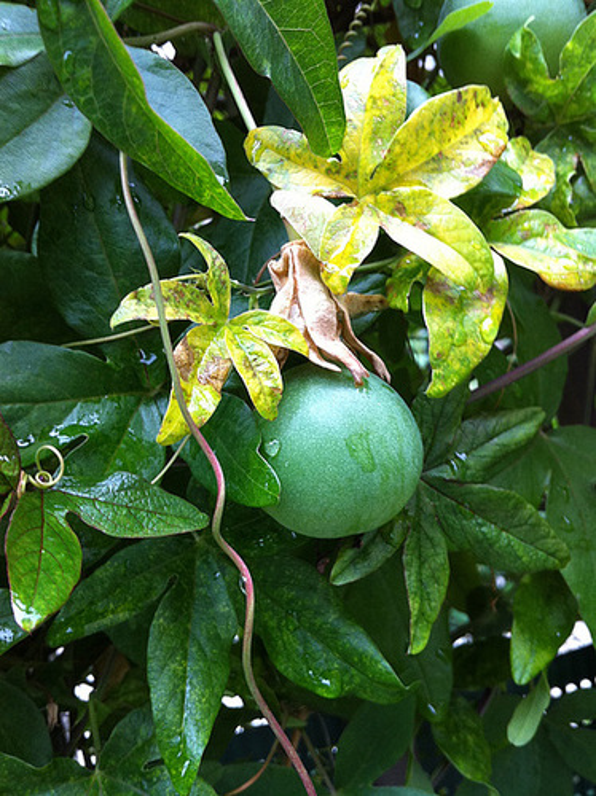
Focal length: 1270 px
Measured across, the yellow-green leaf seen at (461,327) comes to 2.4 centimeters.
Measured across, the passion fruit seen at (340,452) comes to 5.1 centimeters.
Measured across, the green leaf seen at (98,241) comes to 4.7 centimeters.
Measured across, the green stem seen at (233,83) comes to 0.3 centimeters.
